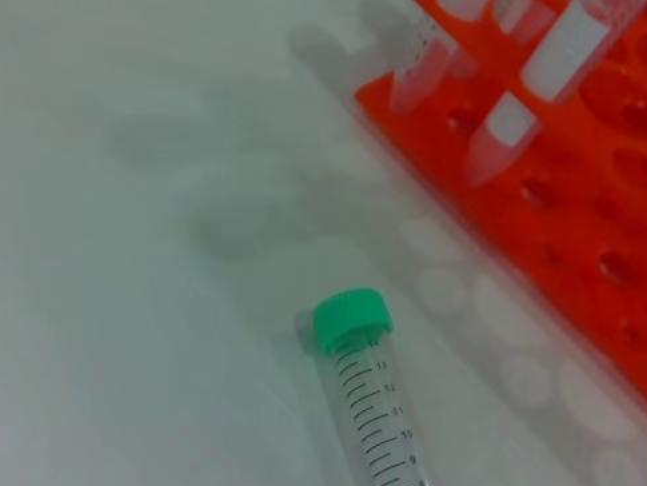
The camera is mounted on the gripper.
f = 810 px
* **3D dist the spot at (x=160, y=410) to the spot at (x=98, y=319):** 2.9 centimeters
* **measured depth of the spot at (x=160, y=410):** 20.1 centimeters
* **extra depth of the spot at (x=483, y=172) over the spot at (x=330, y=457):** 5.1 centimeters
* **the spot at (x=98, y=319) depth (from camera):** 20.8 centimeters
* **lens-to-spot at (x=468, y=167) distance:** 26.4 centimeters
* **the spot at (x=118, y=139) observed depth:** 23.9 centimeters
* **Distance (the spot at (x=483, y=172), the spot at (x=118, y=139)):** 11.4 centimeters
